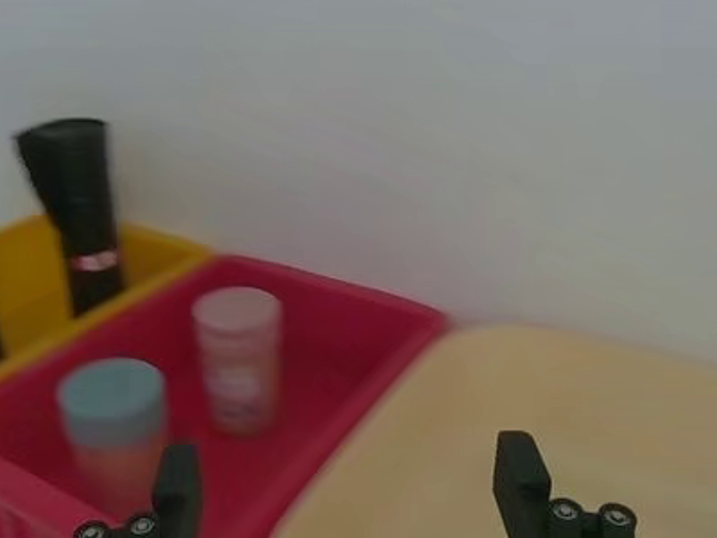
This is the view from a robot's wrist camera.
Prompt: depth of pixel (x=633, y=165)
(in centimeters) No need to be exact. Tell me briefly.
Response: The estimated depth of pixel (x=633, y=165) from the camera is 36cm.

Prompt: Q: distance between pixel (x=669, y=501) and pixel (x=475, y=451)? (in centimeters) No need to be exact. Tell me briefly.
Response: Pixel (x=669, y=501) and pixel (x=475, y=451) are 11cm apart.

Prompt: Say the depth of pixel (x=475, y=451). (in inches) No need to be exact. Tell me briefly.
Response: From the lens, pixel (x=475, y=451) is about 16in away.

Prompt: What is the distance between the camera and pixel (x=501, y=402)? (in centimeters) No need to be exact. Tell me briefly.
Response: Looking through the camera, pixel (x=501, y=402) is about 42cm away.

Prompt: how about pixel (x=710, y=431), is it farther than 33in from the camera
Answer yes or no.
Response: No

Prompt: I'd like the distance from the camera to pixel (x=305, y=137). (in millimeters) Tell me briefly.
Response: Pixel (x=305, y=137) lies at roughly 450mm from the camera.

